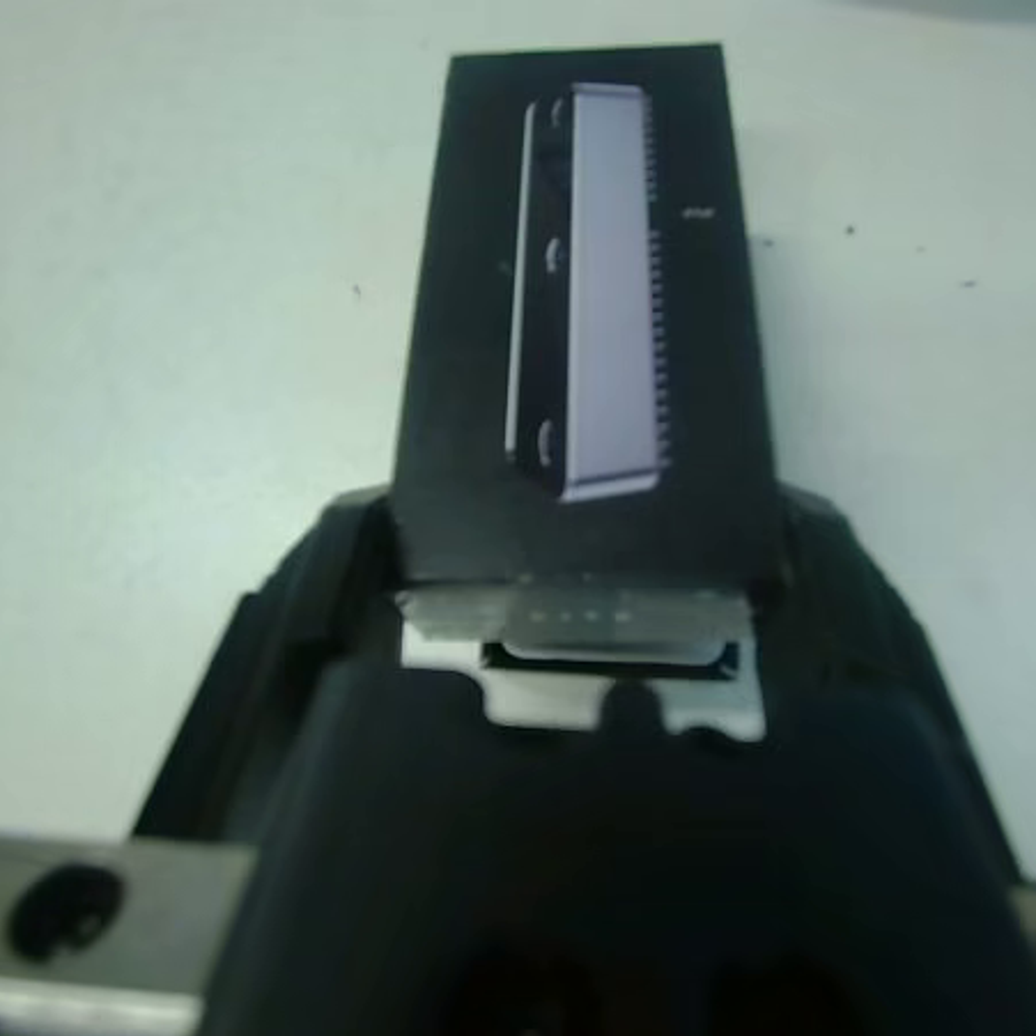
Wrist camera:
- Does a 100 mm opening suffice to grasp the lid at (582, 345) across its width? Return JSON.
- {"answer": true}
